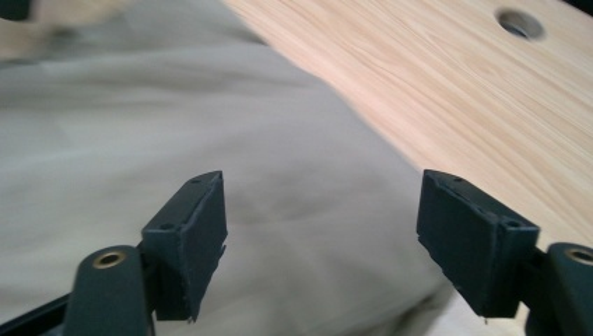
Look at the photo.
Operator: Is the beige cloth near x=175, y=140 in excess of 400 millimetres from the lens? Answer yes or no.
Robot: no
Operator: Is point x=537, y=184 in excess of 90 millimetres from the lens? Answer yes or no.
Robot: yes
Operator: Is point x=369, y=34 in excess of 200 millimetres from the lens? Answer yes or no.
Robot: yes
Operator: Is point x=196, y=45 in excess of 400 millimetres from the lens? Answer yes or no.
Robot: no
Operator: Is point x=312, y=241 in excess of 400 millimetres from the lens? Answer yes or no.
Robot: no
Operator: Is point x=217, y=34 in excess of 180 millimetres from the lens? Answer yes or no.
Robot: yes
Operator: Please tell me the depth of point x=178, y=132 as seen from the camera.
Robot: 199 millimetres
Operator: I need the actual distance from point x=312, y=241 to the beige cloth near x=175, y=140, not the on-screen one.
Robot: 108 millimetres
